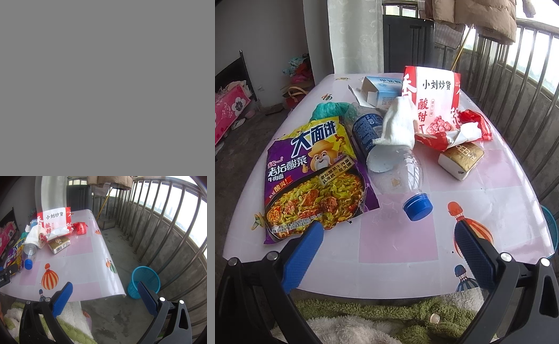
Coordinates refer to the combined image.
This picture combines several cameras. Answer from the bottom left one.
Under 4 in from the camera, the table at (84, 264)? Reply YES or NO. NO
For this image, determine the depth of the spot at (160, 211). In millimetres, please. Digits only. 527
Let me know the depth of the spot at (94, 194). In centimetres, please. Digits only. 92.0
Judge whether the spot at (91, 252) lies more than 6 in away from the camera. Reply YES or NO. YES
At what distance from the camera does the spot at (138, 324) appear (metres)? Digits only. 0.547
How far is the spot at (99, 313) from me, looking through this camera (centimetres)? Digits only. 61.9
